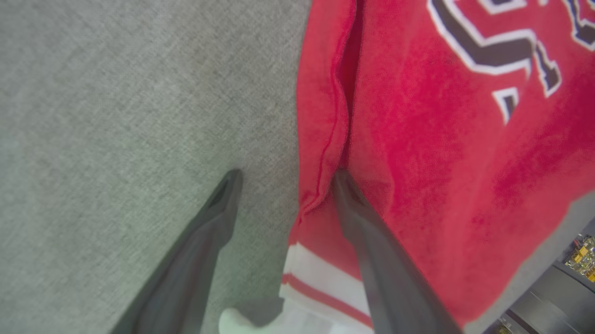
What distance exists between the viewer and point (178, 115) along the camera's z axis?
87mm

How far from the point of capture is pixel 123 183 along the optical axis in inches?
3.56

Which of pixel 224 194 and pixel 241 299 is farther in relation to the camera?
pixel 241 299

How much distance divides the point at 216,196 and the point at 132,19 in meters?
0.07

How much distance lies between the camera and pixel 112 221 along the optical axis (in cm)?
9.3

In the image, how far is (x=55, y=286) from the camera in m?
0.10

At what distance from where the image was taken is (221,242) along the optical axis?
81 millimetres

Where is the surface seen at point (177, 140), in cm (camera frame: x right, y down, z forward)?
(-4.6, -0.7, 8.9)

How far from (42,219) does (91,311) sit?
0.05m

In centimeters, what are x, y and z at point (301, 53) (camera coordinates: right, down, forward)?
(0.2, -3.9, 8.4)

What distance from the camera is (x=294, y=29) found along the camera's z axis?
84mm

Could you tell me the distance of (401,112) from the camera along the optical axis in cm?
10.3

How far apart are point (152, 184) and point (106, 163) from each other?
0.065ft

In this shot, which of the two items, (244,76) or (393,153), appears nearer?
(244,76)

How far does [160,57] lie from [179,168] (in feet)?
0.14

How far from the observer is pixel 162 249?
9.7 cm

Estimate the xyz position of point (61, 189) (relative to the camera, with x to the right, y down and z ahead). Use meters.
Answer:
(-0.096, 0.013, 0.089)

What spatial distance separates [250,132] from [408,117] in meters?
0.07

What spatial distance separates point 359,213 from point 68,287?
0.13m

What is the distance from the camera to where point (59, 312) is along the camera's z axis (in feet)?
0.33
